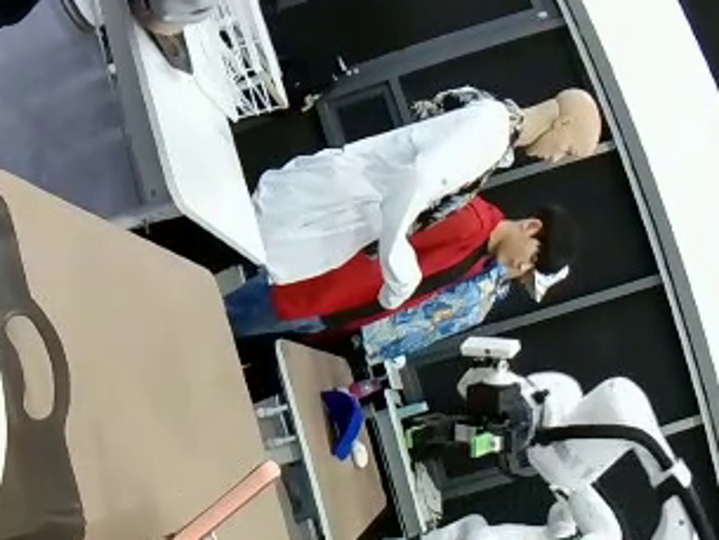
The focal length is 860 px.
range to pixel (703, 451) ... 447.8 cm
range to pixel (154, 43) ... 145.1 cm
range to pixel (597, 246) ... 478.0 cm
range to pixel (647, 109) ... 456.8 cm
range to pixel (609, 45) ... 467.3 cm
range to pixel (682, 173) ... 447.1 cm
